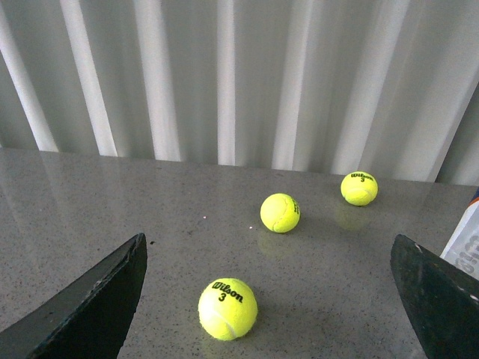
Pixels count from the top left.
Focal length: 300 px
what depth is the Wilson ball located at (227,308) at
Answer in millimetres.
~321 mm
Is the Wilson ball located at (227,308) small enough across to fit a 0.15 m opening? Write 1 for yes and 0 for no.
1
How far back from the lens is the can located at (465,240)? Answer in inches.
~12.1 in
